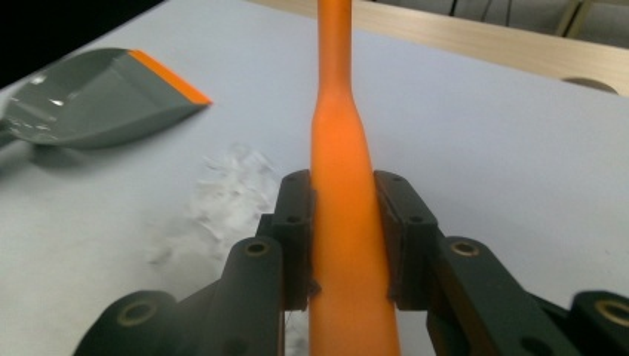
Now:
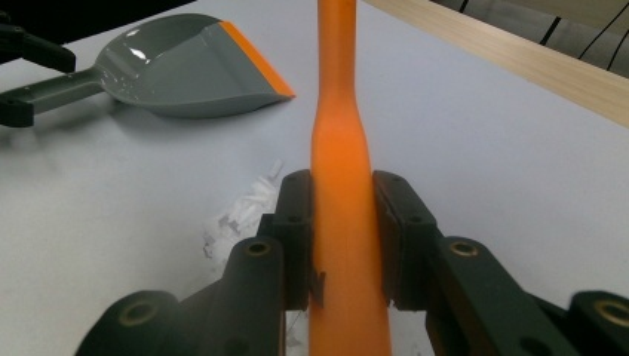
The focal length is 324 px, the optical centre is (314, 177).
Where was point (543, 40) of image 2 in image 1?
[451, 11]
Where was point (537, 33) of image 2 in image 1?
[444, 4]
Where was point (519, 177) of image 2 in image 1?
[417, 123]
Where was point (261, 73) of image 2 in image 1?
[176, 89]
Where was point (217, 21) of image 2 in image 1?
[125, 51]
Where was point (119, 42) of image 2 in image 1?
[28, 91]
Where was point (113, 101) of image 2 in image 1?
[32, 147]
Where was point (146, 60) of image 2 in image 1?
[59, 102]
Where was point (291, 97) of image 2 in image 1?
[208, 104]
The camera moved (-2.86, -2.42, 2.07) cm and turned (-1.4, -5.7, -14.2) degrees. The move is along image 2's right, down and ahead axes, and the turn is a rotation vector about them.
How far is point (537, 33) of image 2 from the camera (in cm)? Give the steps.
Match in image 1: (444, 4)
Lens distortion: small
Corrected for the turn = (444, 4) rotated by (1.4, 5.7, 14.2) degrees = (528, 28)
Shift in x = 528 - 537 = -9 px, too small to triangulate
Estimated depth ≈ 154.3 cm
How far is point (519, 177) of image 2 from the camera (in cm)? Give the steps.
Match in image 1: (417, 123)
Lens distortion: small
Corrected for the turn = (417, 123) rotated by (1.4, 5.7, 14.2) degrees = (466, 145)
Shift in x = 466 - 519 = -53 px
Pixels from centre = 466 - 314 = 152 px
Depth = (focal length * move right - pixels from centre * move ahead) / shift = (324 * (-2.86) - 152 * 2.07) / (-53) = (-926.64 - 314.64) / (-53) = -1241.28 / (-53) = 23.4 cm
